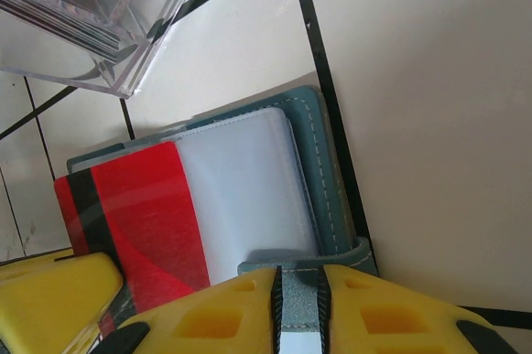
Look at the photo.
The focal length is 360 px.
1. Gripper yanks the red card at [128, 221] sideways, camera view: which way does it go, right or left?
Right.
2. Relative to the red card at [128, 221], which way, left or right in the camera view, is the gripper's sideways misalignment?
Right.
